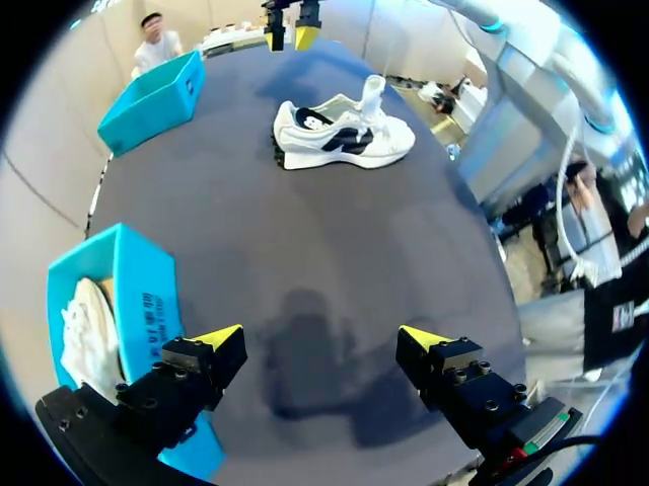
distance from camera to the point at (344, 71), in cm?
Looks like 57.2 cm.

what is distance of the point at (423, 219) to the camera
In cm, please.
37.1 cm, roughly.

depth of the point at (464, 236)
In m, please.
Maybe 0.366 m.

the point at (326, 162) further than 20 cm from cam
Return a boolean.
True

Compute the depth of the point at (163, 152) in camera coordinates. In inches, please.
Approximately 15.6 in.

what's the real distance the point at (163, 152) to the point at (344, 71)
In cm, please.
It's about 64.5 cm.

